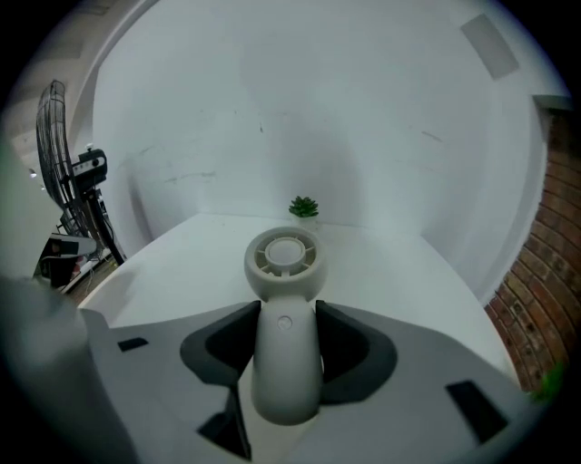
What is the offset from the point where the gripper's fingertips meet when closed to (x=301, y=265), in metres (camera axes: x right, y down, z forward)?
(0.016, -0.028, 0.003)

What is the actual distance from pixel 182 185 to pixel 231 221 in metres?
0.25

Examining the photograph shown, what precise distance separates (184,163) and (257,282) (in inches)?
19.77

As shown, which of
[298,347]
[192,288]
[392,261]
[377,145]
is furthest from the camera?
[377,145]

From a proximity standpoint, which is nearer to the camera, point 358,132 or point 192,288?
point 192,288

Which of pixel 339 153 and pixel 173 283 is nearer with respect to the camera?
pixel 173 283

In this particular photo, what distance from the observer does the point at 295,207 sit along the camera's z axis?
31.5cm

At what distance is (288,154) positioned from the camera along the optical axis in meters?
0.32

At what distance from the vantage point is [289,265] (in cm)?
10.7

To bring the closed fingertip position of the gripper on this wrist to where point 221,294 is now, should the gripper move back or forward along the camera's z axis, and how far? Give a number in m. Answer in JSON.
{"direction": "forward", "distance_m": 0.071}

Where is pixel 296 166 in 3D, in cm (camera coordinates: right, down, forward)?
(1.4, -17.7, 33.1)

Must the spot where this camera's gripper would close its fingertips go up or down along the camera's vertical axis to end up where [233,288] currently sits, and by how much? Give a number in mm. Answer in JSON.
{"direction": "down", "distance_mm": 28}

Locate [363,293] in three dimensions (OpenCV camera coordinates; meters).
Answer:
(0.110, 0.089, 0.185)

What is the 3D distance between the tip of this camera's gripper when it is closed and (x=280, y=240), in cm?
5.0

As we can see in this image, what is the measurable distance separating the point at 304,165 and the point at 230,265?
11.45 inches

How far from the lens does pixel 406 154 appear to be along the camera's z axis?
0.26 metres

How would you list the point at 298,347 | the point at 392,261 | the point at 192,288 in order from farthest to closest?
the point at 392,261 → the point at 192,288 → the point at 298,347

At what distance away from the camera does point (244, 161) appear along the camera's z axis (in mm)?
342

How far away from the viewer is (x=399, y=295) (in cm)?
17.4

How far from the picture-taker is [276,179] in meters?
0.35

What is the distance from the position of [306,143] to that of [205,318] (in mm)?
373

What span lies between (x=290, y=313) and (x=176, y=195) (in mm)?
583

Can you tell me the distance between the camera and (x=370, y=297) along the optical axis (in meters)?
0.18

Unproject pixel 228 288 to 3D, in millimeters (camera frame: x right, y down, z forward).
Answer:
(-94, 81, 188)

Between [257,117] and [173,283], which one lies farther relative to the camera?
[257,117]

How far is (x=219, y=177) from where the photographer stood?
1.217 feet

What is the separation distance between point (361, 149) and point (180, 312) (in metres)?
0.48
